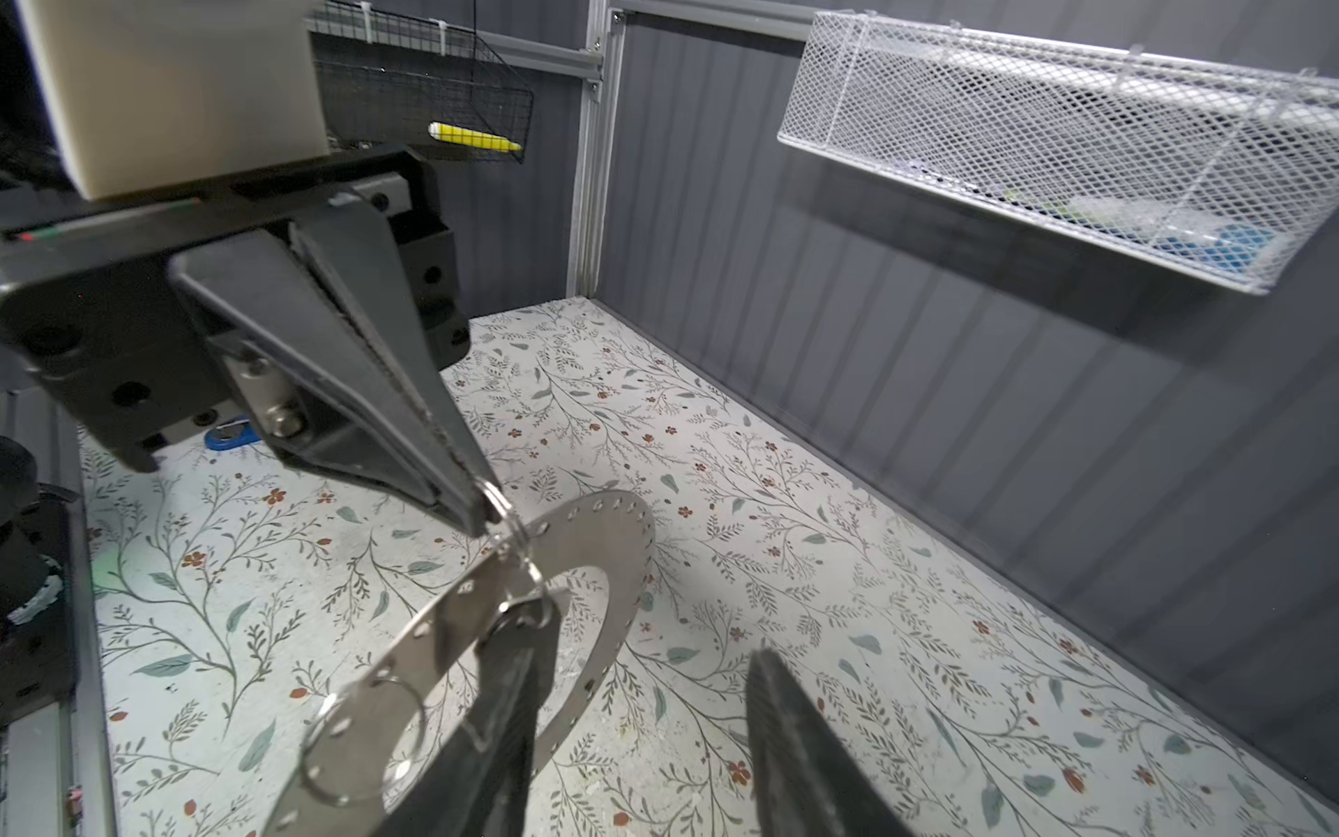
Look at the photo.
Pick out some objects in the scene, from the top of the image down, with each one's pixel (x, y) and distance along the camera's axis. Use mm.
- white mesh basket: [952, 68]; 421 mm
- black wire basket: [437, 89]; 623 mm
- yellow marker: [439, 131]; 534 mm

